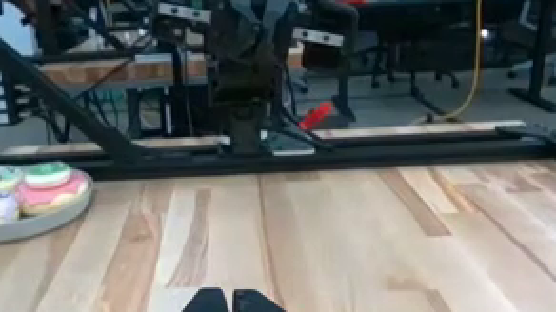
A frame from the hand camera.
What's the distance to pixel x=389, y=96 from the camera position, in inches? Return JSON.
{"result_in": 194.0}
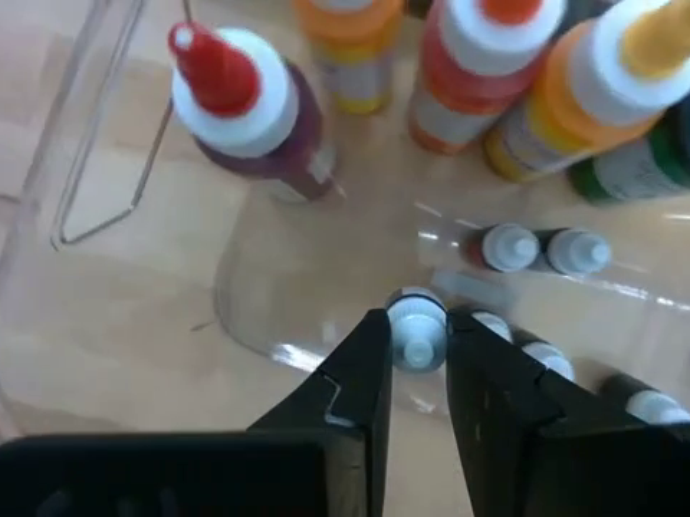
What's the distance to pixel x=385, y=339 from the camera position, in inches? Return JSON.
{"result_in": 3.5}
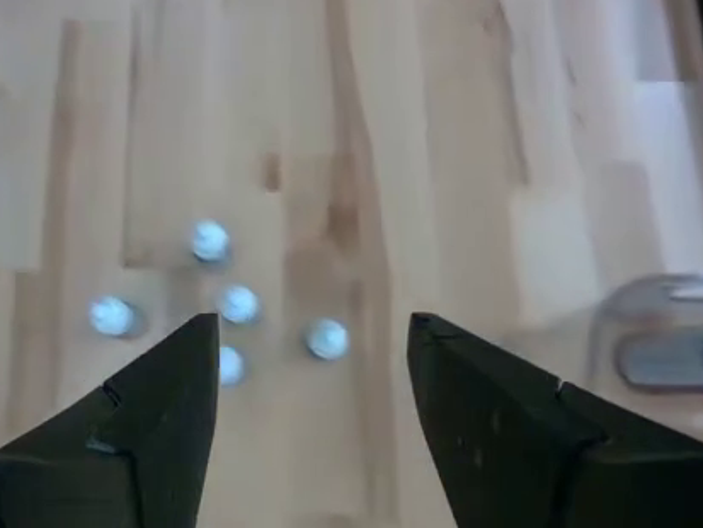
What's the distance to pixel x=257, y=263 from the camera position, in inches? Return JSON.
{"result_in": 11.8}
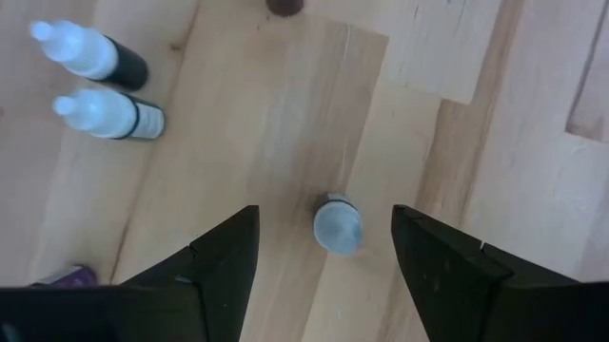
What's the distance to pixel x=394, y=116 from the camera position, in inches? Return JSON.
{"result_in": 5.5}
